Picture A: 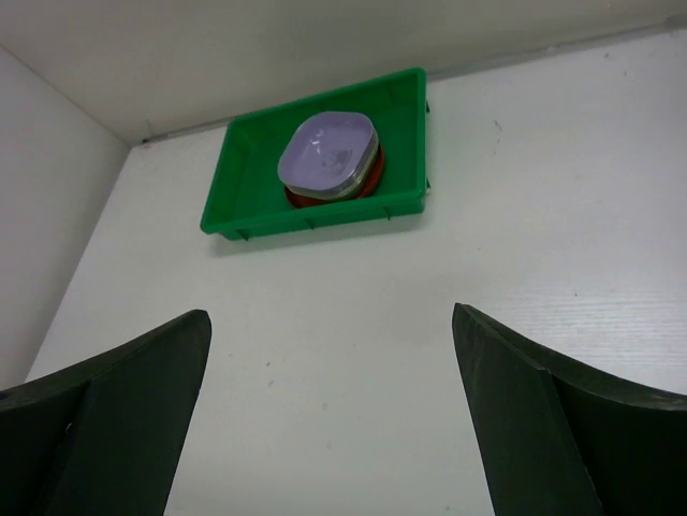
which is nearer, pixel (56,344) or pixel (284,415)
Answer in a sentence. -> In the comparison between pixel (56,344) and pixel (284,415), the closer to the camera is pixel (284,415).
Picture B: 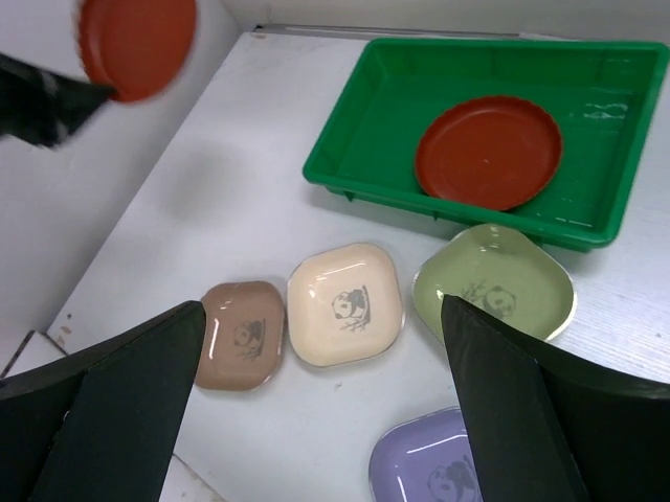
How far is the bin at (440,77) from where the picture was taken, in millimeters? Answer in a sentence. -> The estimated depth of the bin at (440,77) from the camera is 597 mm.
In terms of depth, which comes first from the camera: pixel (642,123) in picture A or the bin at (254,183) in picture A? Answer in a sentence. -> Of pixel (642,123) in picture A and the bin at (254,183) in picture A, the shallower in depth is pixel (642,123) in picture A.
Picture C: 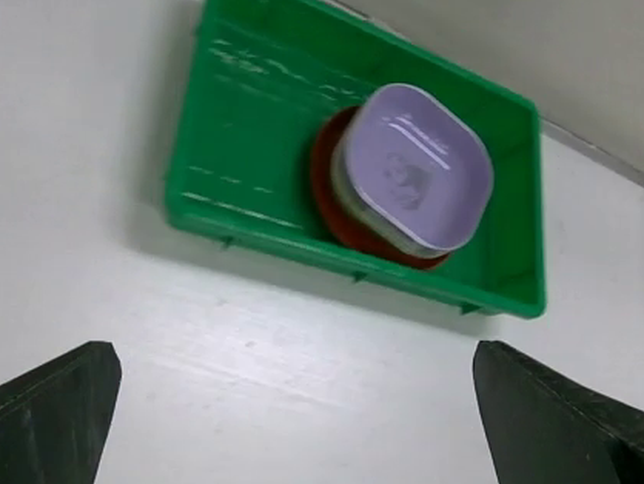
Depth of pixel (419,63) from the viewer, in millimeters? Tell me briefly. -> The depth at pixel (419,63) is 612 mm.
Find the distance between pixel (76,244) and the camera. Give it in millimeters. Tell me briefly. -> Measured from the camera, pixel (76,244) is 450 mm away.
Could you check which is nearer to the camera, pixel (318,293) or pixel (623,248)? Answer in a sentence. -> Of the two, pixel (318,293) and pixel (623,248), the one nearest the camera is pixel (318,293).
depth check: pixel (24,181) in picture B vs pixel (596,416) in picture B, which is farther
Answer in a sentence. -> Between pixel (24,181) in picture B and pixel (596,416) in picture B, the more distant from the lens is pixel (24,181) in picture B.
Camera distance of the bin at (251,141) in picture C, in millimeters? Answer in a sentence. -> Relative to the camera, the bin at (251,141) in picture C sits at a depth of 551 mm.
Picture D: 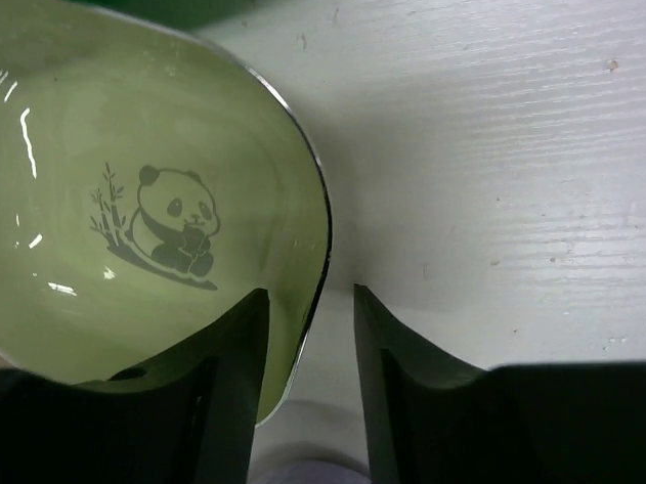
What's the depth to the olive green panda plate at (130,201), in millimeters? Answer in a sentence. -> The depth of the olive green panda plate at (130,201) is 160 mm.
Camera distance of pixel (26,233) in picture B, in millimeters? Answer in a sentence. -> The camera's distance to pixel (26,233) in picture B comes out to 686 mm.
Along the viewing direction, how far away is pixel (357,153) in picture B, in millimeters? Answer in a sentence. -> Along the camera's viewing axis, pixel (357,153) in picture B is 606 mm out.
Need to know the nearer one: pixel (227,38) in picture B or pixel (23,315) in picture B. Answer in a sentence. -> Measured from the camera, the closer of pixel (227,38) in picture B and pixel (23,315) in picture B is pixel (23,315) in picture B.
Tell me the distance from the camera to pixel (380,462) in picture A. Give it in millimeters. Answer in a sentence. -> From the look of it, pixel (380,462) in picture A is 475 mm from the camera.
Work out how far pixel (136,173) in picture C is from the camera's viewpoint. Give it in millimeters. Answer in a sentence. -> The camera is separated from pixel (136,173) in picture C by 492 mm.
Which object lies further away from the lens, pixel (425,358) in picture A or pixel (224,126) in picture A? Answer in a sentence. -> Of pixel (425,358) in picture A and pixel (224,126) in picture A, the one with the larger depth is pixel (224,126) in picture A.
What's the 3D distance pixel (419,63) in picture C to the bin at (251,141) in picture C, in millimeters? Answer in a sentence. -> Taking depth into account, pixel (419,63) in picture C and the bin at (251,141) in picture C are 191 mm apart.
